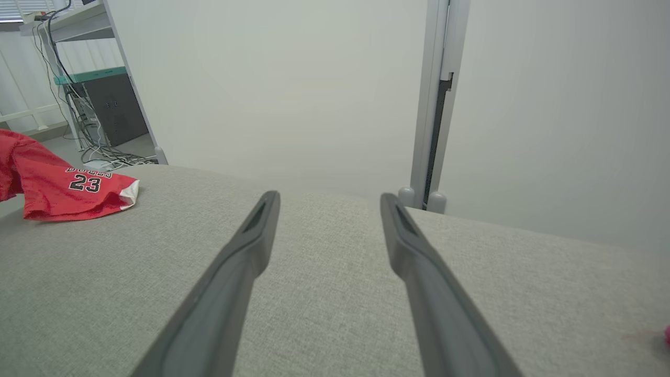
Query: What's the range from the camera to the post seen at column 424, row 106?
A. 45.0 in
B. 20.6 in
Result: B
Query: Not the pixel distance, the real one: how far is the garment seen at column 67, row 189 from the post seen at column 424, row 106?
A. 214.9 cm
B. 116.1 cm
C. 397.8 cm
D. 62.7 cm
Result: D
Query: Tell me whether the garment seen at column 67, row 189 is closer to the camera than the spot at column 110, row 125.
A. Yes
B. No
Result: A
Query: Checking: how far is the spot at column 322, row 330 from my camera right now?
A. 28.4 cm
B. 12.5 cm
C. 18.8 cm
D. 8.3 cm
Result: C
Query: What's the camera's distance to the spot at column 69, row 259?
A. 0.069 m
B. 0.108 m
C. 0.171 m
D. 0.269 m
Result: D
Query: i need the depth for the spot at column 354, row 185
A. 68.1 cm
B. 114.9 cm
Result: A
